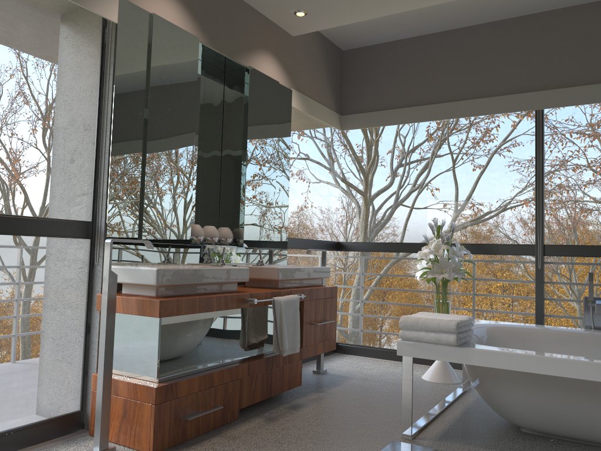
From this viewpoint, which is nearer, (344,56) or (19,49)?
(344,56)

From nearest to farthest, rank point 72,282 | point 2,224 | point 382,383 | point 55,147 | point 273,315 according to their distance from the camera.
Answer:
point 2,224, point 273,315, point 382,383, point 72,282, point 55,147

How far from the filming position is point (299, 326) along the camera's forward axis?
3337mm

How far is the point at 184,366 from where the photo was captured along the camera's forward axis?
2643 mm

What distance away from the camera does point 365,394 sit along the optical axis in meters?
3.57

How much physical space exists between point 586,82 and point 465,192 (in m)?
2.50

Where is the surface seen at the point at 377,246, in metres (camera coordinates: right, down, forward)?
(0.73, 0.25, 4.92)

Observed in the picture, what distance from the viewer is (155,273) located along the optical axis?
251cm

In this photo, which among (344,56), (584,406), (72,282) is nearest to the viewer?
(584,406)

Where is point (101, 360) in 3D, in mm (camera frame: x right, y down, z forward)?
(-914, 646, 2394)

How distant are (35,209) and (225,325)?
2339 mm

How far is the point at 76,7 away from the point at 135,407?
6.37m

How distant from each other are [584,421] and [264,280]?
2.01 meters

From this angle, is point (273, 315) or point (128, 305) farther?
point (273, 315)

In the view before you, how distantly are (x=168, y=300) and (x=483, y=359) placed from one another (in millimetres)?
1555

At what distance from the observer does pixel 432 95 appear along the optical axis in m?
4.72

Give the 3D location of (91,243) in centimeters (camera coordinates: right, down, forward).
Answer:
(-111, 13, 276)

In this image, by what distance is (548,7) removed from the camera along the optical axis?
4.22 meters

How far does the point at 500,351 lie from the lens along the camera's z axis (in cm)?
251

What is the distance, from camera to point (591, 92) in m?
4.06

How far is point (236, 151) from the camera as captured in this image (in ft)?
12.6

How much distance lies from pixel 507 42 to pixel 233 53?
7.78ft
